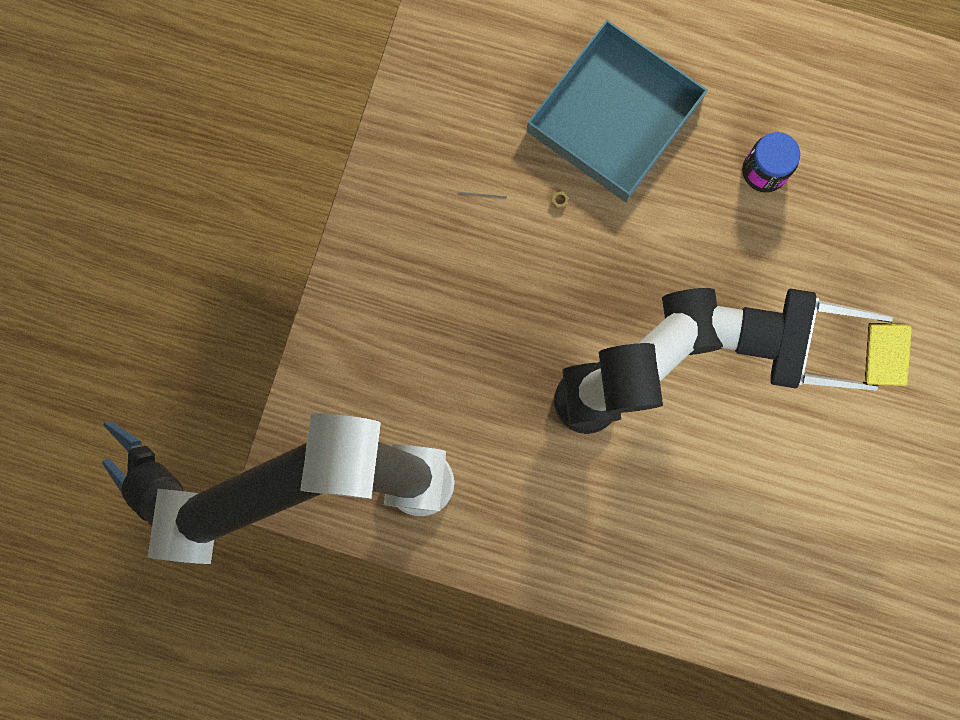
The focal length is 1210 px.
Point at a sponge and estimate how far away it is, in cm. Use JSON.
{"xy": [888, 354], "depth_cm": 178.9}
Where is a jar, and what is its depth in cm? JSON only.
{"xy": [771, 162], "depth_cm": 194.8}
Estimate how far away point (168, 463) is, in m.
2.838
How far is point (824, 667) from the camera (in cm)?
193.0
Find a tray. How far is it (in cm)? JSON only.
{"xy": [616, 110], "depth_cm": 205.9}
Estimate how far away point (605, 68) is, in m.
2.070
